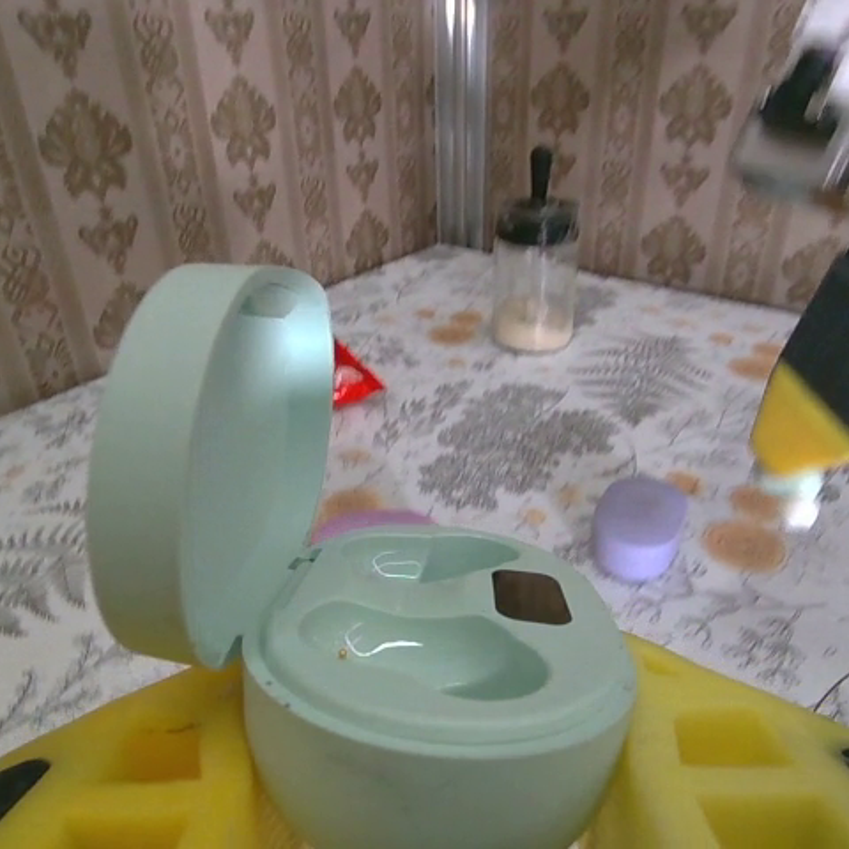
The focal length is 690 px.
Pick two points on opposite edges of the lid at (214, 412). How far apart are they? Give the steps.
Physical span ≈ 3.5 cm
Edges: (179, 660), (236, 266)
Span in the image = √((236 − 179)² + (660 − 266)²) = 398 px
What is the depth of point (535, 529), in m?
0.357
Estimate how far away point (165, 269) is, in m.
0.559
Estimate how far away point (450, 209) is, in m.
0.821
